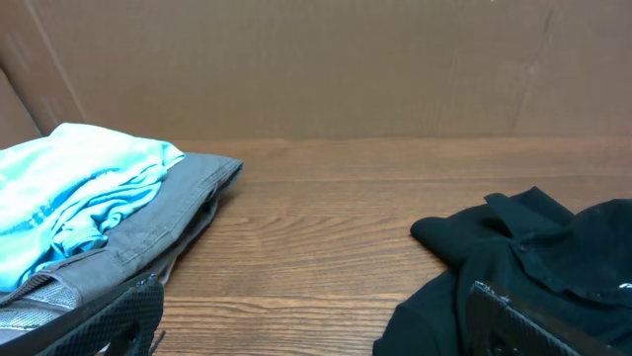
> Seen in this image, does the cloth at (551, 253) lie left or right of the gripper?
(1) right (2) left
1
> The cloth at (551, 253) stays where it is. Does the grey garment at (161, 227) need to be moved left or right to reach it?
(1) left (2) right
2
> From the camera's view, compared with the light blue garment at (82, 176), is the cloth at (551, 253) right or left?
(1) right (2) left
1
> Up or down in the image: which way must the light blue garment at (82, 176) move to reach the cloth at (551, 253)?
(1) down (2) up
1
